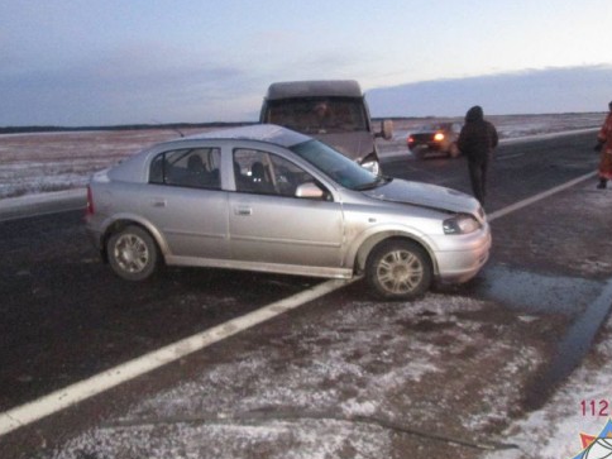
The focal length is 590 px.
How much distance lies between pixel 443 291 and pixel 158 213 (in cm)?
307

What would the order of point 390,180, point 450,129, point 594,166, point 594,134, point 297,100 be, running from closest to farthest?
1. point 390,180
2. point 297,100
3. point 594,166
4. point 450,129
5. point 594,134

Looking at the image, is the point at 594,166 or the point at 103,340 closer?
the point at 103,340

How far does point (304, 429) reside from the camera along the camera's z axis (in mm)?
3350

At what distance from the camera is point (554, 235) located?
8.52m

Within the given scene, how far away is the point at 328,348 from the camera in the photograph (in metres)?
4.53

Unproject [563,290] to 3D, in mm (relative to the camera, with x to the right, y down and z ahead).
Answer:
(2587, 612, 5979)

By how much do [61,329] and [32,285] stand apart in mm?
1654

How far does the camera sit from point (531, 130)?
57.0 m

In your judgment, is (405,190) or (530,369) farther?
(405,190)

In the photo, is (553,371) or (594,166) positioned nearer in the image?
(553,371)

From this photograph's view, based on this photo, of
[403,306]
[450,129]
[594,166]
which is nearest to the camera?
[403,306]

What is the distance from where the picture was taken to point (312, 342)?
4.66 m

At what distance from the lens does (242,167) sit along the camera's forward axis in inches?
241

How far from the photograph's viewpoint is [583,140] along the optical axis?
34.3m

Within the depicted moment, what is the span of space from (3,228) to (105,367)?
23.6 feet

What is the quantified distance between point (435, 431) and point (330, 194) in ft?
9.58

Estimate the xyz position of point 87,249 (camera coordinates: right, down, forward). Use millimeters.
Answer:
(-3032, 282, 8177)

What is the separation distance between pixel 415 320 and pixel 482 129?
6234 millimetres

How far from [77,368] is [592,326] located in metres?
4.09

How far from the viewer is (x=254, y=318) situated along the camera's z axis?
5238 millimetres

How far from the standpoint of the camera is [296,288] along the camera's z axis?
6.10m

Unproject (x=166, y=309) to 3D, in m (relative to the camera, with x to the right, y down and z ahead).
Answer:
(-1.32, 0.75, 5.54)
